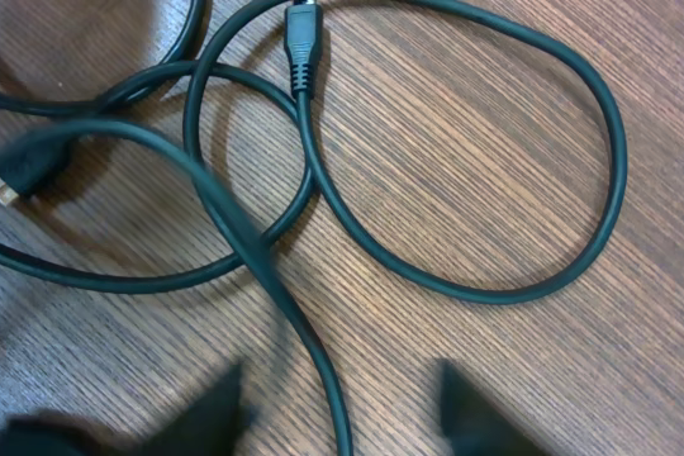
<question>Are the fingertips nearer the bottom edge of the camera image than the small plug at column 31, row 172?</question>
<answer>yes</answer>
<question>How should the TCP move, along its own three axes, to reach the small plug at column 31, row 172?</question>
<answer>10.9 cm to the left, 3.0 cm up, 6.2 cm forward</answer>
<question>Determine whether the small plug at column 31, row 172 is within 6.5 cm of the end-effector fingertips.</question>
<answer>no</answer>
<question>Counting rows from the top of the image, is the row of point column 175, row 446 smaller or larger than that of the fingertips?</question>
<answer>larger</answer>
